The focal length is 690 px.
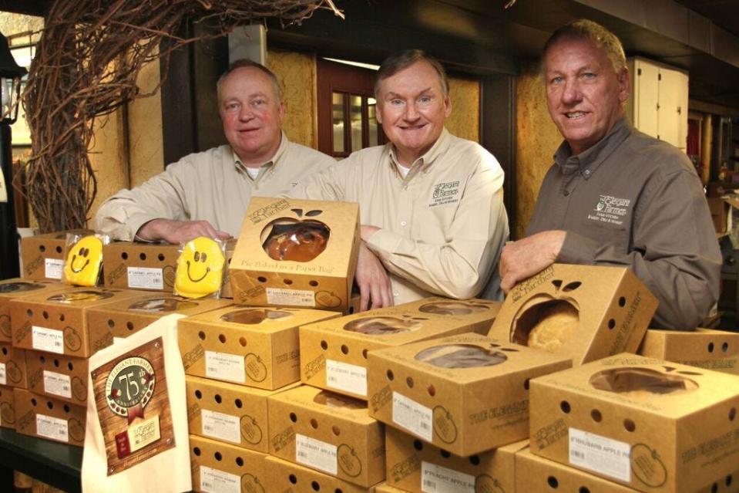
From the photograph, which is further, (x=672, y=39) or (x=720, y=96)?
(x=720, y=96)

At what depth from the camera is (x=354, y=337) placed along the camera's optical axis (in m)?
1.39

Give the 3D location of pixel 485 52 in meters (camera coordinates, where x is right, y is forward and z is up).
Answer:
(0.80, 4.74, 1.34)

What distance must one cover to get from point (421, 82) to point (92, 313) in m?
1.20

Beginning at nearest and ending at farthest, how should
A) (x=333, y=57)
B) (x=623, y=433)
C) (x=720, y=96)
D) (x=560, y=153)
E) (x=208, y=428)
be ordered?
1. (x=623, y=433)
2. (x=208, y=428)
3. (x=560, y=153)
4. (x=333, y=57)
5. (x=720, y=96)

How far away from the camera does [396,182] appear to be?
7.37 ft

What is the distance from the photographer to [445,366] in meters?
1.16

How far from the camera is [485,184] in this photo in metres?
2.06

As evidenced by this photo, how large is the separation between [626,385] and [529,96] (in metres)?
4.61

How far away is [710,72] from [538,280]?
6.77 m

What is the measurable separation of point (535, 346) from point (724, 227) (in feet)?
19.6

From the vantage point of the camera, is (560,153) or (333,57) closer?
(560,153)

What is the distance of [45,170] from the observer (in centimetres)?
270

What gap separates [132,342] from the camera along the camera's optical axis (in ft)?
5.43

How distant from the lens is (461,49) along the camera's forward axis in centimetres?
443

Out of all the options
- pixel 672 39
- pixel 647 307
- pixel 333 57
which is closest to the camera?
pixel 647 307

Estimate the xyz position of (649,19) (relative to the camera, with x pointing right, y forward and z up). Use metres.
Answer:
(2.00, 4.90, 1.62)

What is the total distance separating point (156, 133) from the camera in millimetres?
3152

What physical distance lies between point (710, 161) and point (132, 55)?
367 inches

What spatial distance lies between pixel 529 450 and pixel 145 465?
971 millimetres

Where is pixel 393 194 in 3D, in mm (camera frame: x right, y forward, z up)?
(78, 2240, 171)

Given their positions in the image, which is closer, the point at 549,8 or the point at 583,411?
the point at 583,411

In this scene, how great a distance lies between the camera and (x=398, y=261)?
76.7 inches
